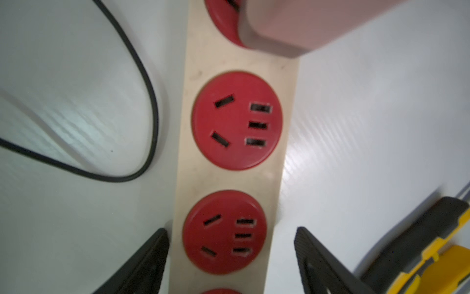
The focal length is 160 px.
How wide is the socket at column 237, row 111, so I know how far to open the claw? Approximately 4.1 centimetres.
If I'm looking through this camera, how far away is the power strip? Depth: 6.9 centimetres.
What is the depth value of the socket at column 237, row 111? About 7.3 centimetres from the camera.
